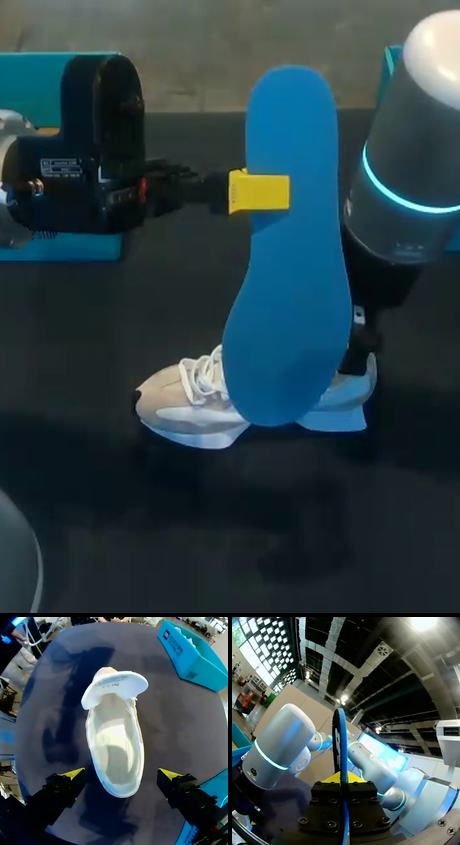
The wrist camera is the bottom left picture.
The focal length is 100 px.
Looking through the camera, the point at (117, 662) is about 28.7 cm away.
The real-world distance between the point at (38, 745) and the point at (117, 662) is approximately 36.6 cm.
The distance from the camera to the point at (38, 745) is 23.8 cm.
